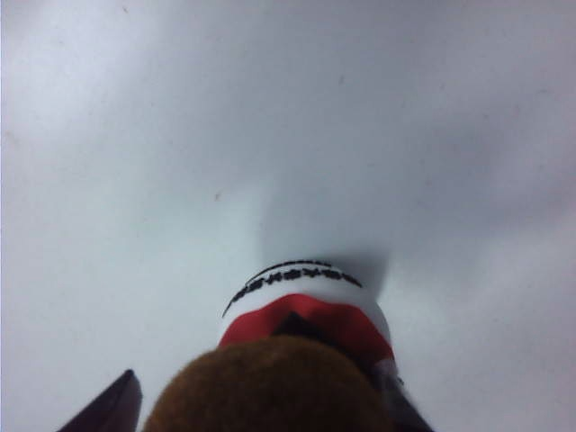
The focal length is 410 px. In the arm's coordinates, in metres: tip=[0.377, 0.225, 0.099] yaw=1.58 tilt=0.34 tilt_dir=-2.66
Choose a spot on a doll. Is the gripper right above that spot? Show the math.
Doll: pixel (306, 307)
Going straight down, the gripper lands at: (272, 333)
Gap right in the picture ~ 0.008 m
Gap up in the picture ~ 0.005 m
Picture right, in the arm's axes = (cos(yaw), sin(yaw)) = (cos(1.58), sin(1.58)) = (-0.009, 1.000)
Picture up, in the arm's axes = (-sin(yaw), cos(yaw)) = (-1.000, -0.009)
Move = gap right * picture right + gap up * picture up = 0.008 * (-0.009, 1.000) + 0.005 * (-1.000, -0.009) = (-0.005, 0.008) m
New position = tip + move = (0.377, 0.225) + (-0.005, 0.008) = (0.372, 0.233) m
Length of the move = sqrt((-0.005)**2 + 0.008**2) = 0.009 m
Lined up (within 0.02 m)? 0.009 < 0.02, so yes
